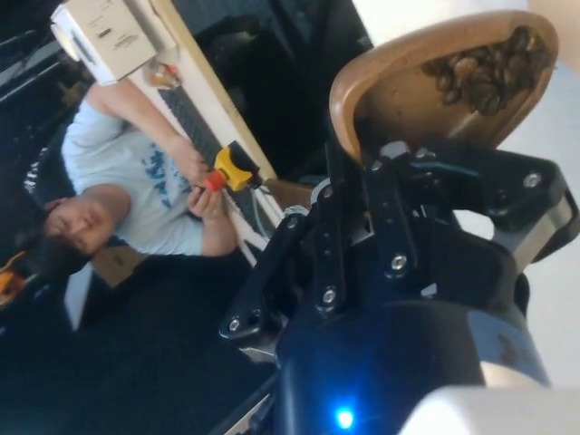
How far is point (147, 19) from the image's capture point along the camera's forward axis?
0.974 m

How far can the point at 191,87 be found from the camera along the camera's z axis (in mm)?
1108

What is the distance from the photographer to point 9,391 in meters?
2.801

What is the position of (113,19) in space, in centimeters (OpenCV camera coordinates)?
(-30.1, -35.0, 93.7)

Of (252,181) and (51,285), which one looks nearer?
(252,181)

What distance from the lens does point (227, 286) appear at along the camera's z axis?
8.665 ft

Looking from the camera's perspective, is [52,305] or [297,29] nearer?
[297,29]

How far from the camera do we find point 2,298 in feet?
8.415

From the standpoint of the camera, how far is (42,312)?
354.9 centimetres

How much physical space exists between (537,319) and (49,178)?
61.58 inches

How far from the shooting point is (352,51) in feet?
5.290

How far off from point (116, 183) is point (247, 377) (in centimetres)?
88.9

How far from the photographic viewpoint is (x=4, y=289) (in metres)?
2.552

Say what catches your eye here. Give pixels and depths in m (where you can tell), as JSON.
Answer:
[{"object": "cup", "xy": [426, 82]}, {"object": "person", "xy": [136, 190], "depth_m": 1.658}]

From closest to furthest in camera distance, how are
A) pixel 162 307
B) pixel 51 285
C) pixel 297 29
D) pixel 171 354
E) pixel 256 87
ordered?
pixel 256 87 < pixel 297 29 < pixel 171 354 < pixel 162 307 < pixel 51 285

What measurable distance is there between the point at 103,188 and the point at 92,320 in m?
1.640

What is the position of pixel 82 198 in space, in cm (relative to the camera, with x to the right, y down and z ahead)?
(-60.1, -8.0, 159.2)

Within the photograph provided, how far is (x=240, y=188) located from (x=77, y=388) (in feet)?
5.944
